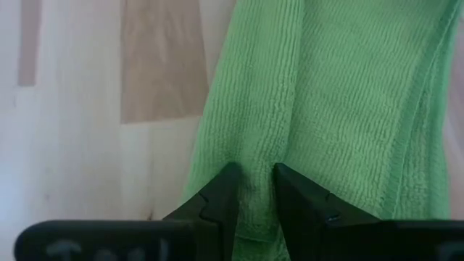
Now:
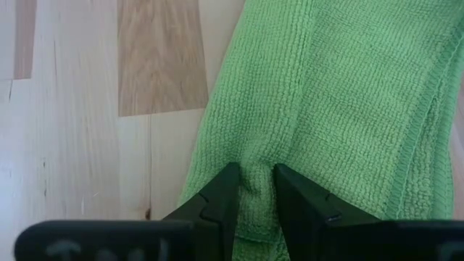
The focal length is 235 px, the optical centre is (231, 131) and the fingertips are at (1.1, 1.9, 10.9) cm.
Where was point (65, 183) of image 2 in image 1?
[67, 186]
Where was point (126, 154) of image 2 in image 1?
[128, 158]
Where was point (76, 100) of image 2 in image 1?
[79, 107]
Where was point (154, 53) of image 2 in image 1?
[156, 60]
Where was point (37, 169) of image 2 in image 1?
[39, 173]
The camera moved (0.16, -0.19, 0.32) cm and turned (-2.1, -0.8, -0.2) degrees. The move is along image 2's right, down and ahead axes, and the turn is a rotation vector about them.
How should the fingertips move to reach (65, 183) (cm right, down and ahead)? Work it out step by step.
Match in image 1: (67, 186)
Lens distortion: small
With the camera's turn undone = (67, 186) rotated by (2.1, 0.8, 0.2) degrees = (73, 176)
Parallax in x = 73 − 65 = 8 px, too small to triangulate
Depth by eye ≈ 10.2 cm
Right of the camera = (x − centre x) × depth / focal length = (65 − 231) × 10.2 / 235 = -7.2 cm
Down from the camera = (y − centre y) × depth / focal length = (183 − 131) × 10.2 / 235 = 2.3 cm
From the fingertips = (right, down, depth) − fingertips = (-7.2, 2.3, 10.2) − (1.1, 1.9, 10.9) = (-8.3, 0.4, -0.7) cm
Between the fingers? no
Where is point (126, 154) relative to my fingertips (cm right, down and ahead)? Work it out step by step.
Match in image 1: (128, 158)
Lens distortion: small
With the camera's turn undone = (128, 158) rotated by (2.1, 0.8, 0.2) degrees = (132, 149)
Parallax in x = 132 − 126 = 6 px, too small to triangulate
Depth by eye ≈ 10.6 cm
Right of the camera = (x − centre x) × depth / focal length = (126 − 231) × 10.6 / 235 = -4.7 cm
Down from the camera = (y − centre y) × depth / focal length = (154 − 131) × 10.6 / 235 = 1.0 cm
From the fingertips = (right, down, depth) − fingertips = (-4.7, 1.0, 10.6) − (1.1, 1.9, 10.9) = (-5.8, -0.9, -0.3) cm
Between the fingers? no
